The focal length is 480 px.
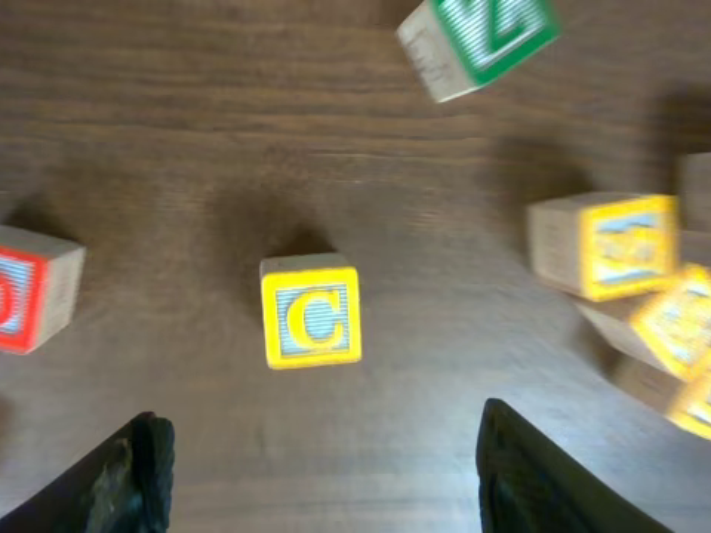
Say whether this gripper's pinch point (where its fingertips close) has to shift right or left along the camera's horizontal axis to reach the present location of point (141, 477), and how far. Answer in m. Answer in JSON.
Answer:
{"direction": "left", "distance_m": 0.027}

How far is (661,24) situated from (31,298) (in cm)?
23.9

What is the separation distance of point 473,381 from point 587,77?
0.408ft

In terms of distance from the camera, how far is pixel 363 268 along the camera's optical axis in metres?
0.18

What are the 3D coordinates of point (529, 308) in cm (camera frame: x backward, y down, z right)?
(-20.1, 1.7, 6.9)

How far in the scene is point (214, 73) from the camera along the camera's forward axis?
0.16m

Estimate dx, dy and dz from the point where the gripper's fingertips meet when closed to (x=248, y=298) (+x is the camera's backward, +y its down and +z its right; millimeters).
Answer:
(-82, -22, -30)

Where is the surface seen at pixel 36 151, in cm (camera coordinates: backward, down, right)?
(-15.3, -3.9, -10.9)

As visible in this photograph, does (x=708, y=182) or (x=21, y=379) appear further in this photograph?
(x=708, y=182)

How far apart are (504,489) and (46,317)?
136mm

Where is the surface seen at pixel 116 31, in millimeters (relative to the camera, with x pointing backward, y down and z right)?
(-152, -78, -80)

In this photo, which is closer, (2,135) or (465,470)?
(2,135)

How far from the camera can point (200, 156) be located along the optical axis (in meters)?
0.17

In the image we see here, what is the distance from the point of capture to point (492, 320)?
0.651 feet

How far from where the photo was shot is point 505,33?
0.482 ft

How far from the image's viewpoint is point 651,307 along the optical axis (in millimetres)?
173

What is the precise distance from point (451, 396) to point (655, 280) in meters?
0.08

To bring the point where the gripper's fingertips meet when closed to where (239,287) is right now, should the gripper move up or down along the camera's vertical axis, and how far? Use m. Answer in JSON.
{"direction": "up", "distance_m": 0.026}

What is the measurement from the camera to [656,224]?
0.17 m

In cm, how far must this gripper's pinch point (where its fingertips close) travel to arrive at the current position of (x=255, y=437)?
10.3

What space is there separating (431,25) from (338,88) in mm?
38

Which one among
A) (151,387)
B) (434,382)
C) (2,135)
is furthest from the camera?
(434,382)

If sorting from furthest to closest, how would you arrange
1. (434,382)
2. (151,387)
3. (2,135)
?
(434,382)
(151,387)
(2,135)

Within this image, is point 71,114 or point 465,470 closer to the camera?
point 71,114

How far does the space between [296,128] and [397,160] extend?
39 millimetres

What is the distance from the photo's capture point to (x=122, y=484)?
0.07 m

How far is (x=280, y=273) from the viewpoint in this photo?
147 millimetres
